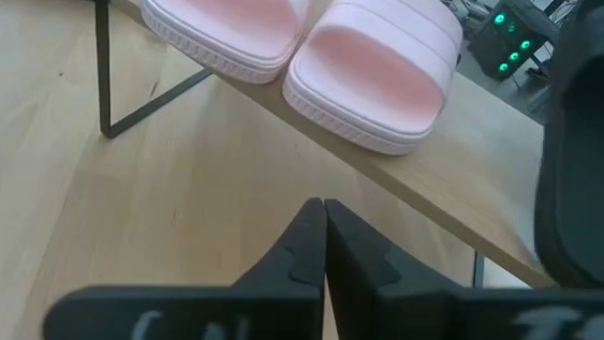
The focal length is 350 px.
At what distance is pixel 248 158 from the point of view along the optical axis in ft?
1.203

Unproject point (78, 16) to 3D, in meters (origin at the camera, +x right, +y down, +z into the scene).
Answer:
(-0.265, -0.182, 0.398)

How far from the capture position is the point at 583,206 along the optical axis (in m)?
0.203

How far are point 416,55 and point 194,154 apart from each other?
233 millimetres

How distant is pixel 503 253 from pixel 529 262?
16 millimetres

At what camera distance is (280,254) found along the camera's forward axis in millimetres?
69

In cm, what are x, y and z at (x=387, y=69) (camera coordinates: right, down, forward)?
(4.7, -5.5, 18.9)

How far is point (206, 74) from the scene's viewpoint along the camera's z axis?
1.392 ft

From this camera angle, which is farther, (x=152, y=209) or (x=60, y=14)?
(x=60, y=14)

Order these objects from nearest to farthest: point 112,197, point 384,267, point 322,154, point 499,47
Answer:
point 384,267 → point 112,197 → point 322,154 → point 499,47

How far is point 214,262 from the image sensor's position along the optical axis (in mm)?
284

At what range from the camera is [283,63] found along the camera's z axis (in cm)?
18.8

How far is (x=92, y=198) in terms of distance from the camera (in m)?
0.275

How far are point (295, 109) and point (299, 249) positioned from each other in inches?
5.09

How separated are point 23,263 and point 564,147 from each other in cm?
35.9

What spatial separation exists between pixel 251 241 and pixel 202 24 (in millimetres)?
192

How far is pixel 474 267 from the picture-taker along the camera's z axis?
39.7 centimetres

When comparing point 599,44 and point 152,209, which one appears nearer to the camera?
point 599,44

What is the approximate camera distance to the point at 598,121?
21.5 cm

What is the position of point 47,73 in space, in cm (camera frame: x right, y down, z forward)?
(-25.1, -9.5, 33.1)

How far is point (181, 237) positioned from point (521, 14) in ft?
12.671

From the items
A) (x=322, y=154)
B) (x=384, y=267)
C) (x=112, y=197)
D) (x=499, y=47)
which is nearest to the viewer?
(x=384, y=267)
